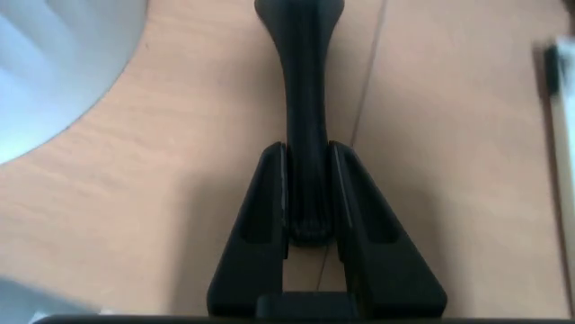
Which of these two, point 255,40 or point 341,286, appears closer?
point 341,286

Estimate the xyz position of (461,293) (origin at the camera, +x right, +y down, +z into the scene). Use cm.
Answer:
(8.2, 6.1, 13.6)

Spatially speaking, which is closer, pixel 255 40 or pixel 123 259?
pixel 123 259

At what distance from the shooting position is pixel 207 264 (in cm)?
13.9

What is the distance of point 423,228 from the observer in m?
0.147

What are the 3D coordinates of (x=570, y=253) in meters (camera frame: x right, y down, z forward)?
(0.136, 0.044, 0.139)

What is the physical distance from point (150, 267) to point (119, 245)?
0.020 metres

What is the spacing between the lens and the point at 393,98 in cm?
17.6

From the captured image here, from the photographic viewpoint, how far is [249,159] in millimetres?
159

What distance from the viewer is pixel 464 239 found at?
0.476 feet

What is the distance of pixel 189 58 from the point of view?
0.182 m

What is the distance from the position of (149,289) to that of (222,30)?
0.155 m

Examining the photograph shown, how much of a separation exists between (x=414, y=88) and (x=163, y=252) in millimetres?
168

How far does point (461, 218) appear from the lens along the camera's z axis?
149mm

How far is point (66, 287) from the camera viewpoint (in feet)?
0.457

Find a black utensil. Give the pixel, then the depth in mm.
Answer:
(304, 81), 137 mm
